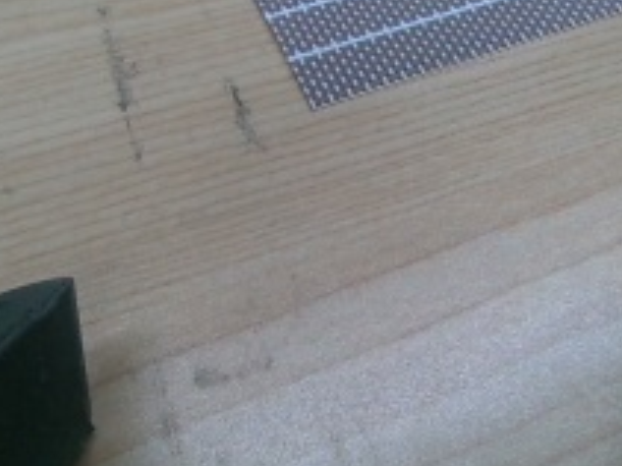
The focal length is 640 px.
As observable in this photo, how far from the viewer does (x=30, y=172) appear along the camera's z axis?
12.2 centimetres

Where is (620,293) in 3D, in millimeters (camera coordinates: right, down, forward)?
(52, 10, 106)

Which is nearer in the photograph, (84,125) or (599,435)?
(599,435)

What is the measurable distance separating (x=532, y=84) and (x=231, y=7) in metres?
0.065

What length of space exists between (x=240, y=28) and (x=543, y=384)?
9.3cm

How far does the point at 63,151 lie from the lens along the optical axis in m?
0.124

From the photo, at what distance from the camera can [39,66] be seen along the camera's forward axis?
0.441 feet

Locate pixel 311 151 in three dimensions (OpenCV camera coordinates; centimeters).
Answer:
(0.0, -1.5, 12.2)

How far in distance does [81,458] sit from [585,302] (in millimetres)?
85

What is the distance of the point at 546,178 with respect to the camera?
11.7 cm

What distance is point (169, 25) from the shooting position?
13.9 centimetres

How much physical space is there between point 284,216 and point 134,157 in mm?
32

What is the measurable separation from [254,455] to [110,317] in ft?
0.112

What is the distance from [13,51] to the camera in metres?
0.137

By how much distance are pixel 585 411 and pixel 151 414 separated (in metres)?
0.068

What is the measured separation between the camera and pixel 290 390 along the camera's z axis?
100 mm

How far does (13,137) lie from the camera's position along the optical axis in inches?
4.96

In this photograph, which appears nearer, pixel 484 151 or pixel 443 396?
pixel 443 396

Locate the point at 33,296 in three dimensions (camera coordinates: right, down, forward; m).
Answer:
(-0.035, 0.008, 0.080)

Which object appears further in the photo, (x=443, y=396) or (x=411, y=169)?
(x=411, y=169)

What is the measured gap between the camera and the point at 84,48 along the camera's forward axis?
0.136 meters
